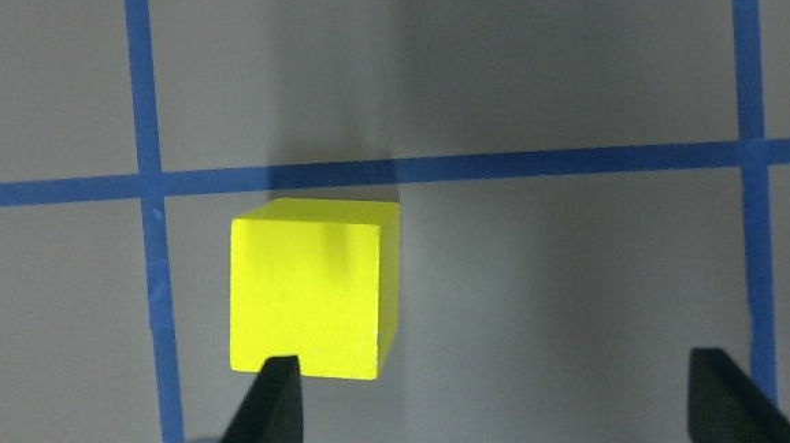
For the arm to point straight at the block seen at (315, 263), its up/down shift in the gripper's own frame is 12 mm up.
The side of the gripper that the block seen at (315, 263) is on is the left.
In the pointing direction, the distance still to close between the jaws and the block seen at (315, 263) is 46 mm.
